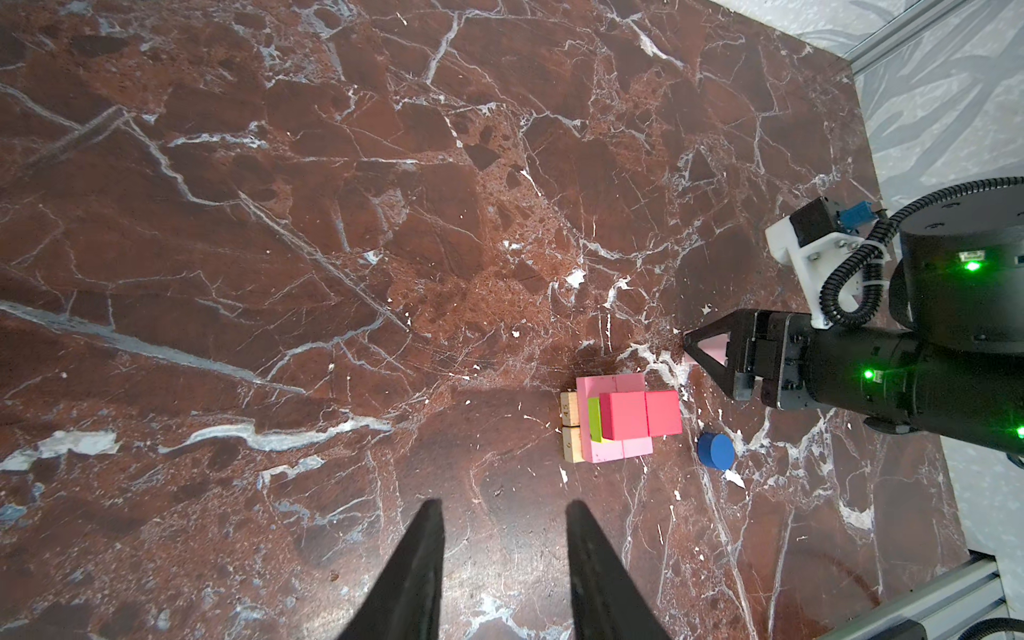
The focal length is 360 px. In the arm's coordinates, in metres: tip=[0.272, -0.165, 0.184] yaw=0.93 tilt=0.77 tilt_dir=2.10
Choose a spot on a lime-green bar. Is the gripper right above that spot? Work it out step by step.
Lime-green bar: at (593, 419)
Spot straight below the gripper: (417, 453)
Offset right in the picture ≈ 0.123 m
Offset up in the picture ≈ 0.021 m
Picture right, in the arm's axes = (cos(yaw), sin(yaw)) = (cos(0.93), sin(0.93)) = (0.598, 0.802)
Picture up, in the arm's axes = (-sin(yaw), cos(yaw)) = (-0.802, 0.598)
Move = offset right * picture right + offset up * picture up = 0.123 * (0.598, 0.802) + 0.021 * (-0.802, 0.598) = (0.057, 0.111) m
Goal = tip + move = (0.272, -0.165) + (0.057, 0.111) = (0.329, -0.054) m
Length of the move = sqrt(0.057^2 + 0.111^2) = 0.125 m
Lined up (within 0.02 m)? 0.125 >= 0.02, so no
